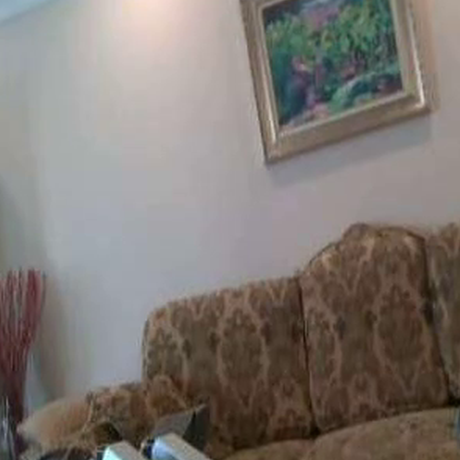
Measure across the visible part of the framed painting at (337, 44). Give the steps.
Real size ≈ 77.3 cm
Endpoints: (250, 59), (416, 32)
Size in the image = sqrt((416 - 250)^2 + (59 - 32)^2) = 168 px
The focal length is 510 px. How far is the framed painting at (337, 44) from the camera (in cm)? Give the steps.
Depth = focal length * real size / size in the image = 510 * 77.3 / 168 = 234.7 cm
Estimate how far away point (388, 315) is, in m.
2.008
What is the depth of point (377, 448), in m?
1.557
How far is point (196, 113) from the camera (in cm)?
251.5
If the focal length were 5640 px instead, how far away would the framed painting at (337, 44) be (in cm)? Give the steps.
Depth = focal length * real size / size in the image = 5640 * 77.3 / 168 = 2595.1 cm
